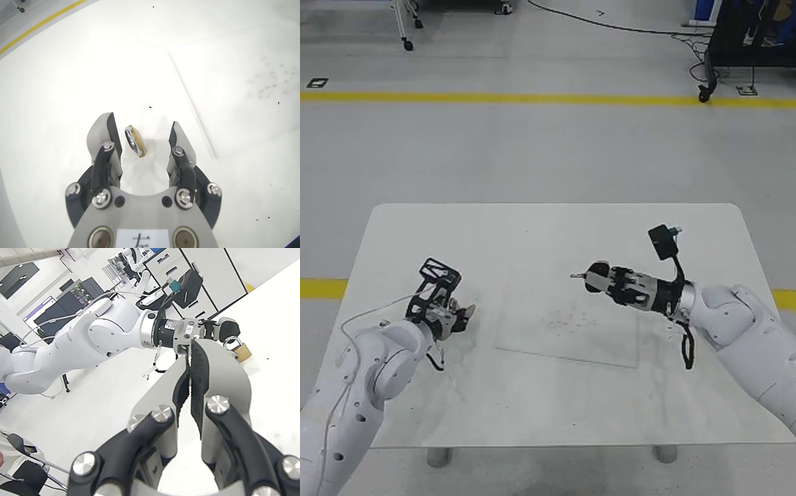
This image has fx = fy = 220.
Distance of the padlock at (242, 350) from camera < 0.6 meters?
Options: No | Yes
Yes
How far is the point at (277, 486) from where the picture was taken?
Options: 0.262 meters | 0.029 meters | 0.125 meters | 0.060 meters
0.060 meters
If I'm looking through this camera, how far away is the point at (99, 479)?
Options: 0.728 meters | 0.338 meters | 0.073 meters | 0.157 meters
0.073 meters
